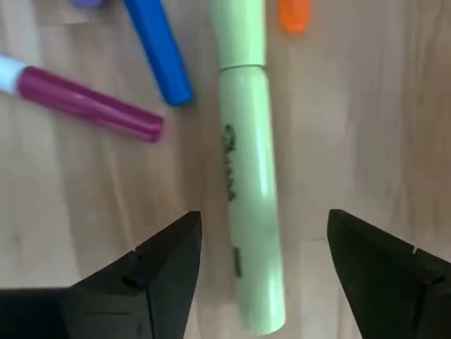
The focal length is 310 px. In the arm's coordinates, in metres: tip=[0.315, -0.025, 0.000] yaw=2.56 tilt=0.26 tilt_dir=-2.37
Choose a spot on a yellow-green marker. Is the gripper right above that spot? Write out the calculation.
Yellow-green marker: pixel (248, 188)
Going straight down, the gripper lands at: (268, 222)
Offset right in the image ≈ -0.007 m
Offset up in the image ≈ 0.013 m
Image right, in the arm's axes = (cos(yaw), sin(yaw)) = (cos(2.56), sin(2.56)) = (-0.836, 0.549)
Image up, in the arm's axes = (-sin(yaw), cos(yaw)) = (-0.549, -0.836)
Move = offset right * image right + offset up * image up = -0.007 * (-0.836, 0.549) + 0.013 * (-0.549, -0.836) = (-0.001, -0.015) m
Target = tip + move = (0.315, -0.025) + (-0.001, -0.015) = (0.314, -0.040) m
Distance to move = sqrt((-0.001)^2 + (-0.015)^2) = 0.015 m
Lined up (within 0.02 m)? 0.015 < 0.02, so yes
